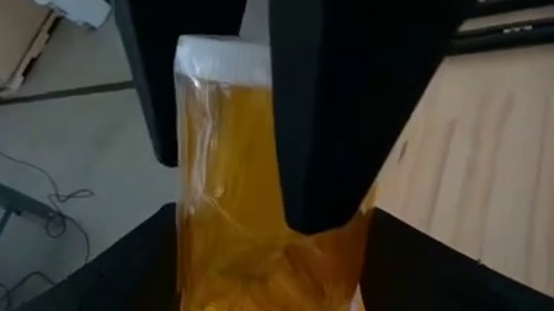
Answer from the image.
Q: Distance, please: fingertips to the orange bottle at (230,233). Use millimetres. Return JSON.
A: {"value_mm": 25}
